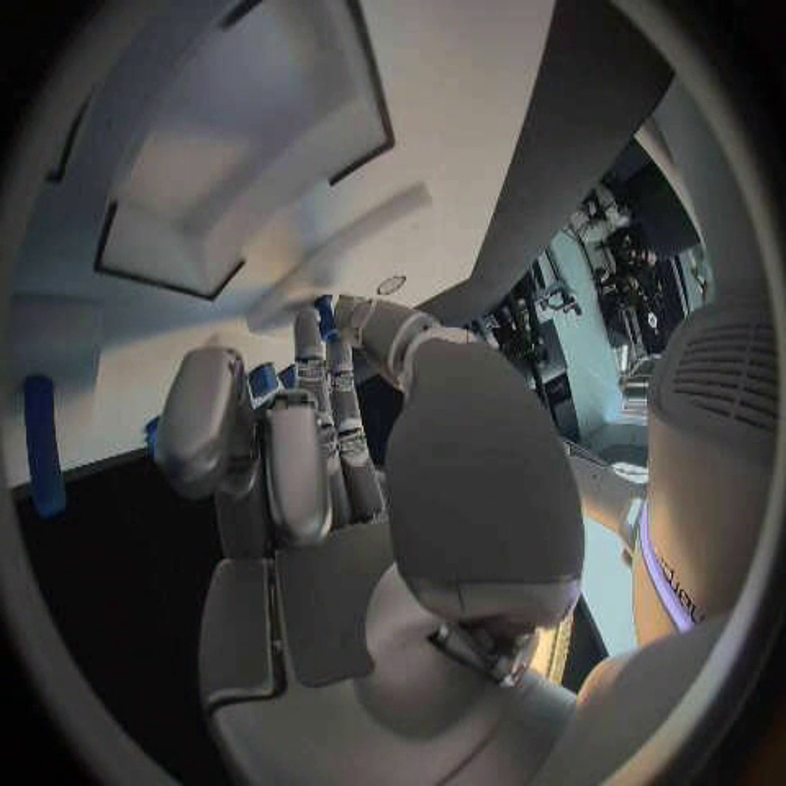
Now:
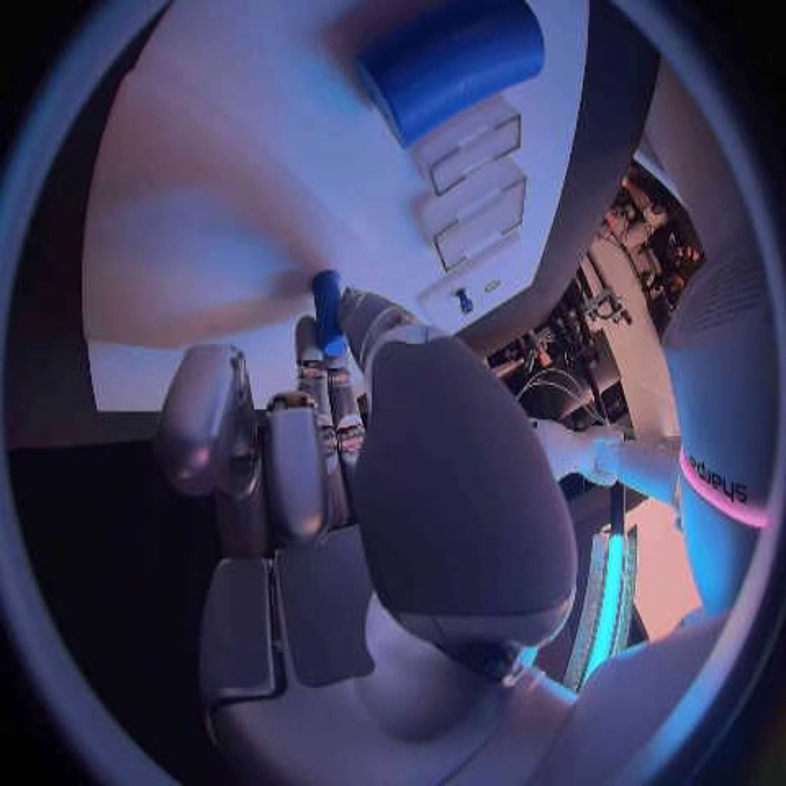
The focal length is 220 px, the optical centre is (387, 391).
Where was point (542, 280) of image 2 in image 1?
[488, 272]
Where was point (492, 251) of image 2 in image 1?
[365, 228]
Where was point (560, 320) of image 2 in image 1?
[507, 308]
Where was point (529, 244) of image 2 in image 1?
[459, 218]
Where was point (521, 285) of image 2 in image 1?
[453, 278]
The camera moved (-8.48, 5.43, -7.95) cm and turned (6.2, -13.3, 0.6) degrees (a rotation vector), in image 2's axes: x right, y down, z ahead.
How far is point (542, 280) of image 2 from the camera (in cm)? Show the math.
Match in image 1: (488, 272)
Lens distortion: too large to triangulate
Depth: about 30.6 cm
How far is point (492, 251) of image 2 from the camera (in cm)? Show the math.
Match in image 1: (365, 228)
Lens distortion: too large to triangulate
Depth: about 17.3 cm
